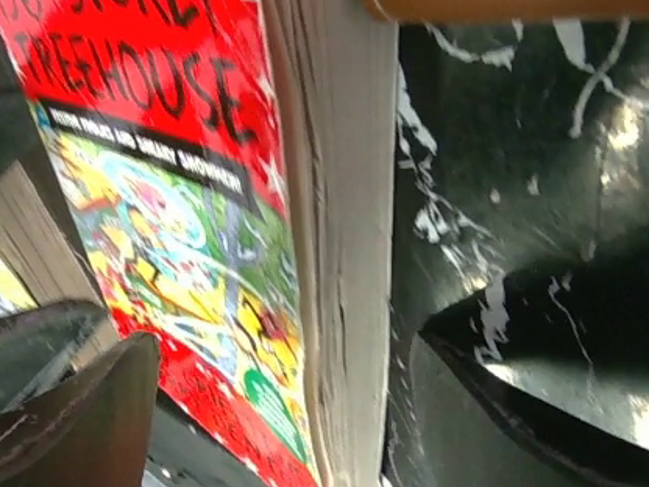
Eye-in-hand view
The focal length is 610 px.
Prompt: What distance is the point at (x=461, y=479) from the camera at? Measure in inches. Roughly is fine.
Response: 4

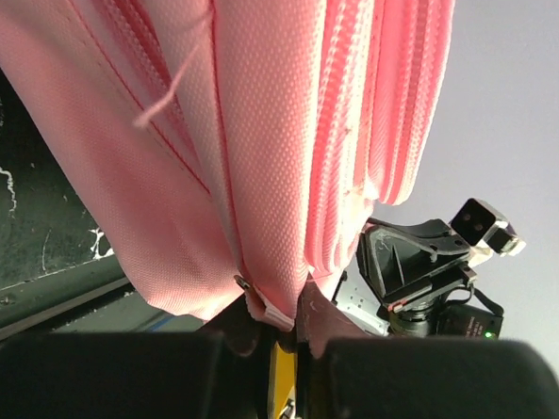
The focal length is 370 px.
Prompt: What distance is the point at (x=382, y=243) from the camera at? Measure in inches. Roughly is fine.
Response: 13

